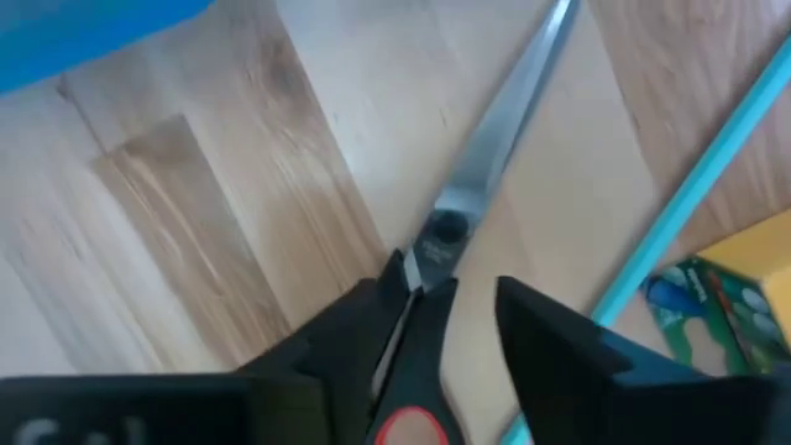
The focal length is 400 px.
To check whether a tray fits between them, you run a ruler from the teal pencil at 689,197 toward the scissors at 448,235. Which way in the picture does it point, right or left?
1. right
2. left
2
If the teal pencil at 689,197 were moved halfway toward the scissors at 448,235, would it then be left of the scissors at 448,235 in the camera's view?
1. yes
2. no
2
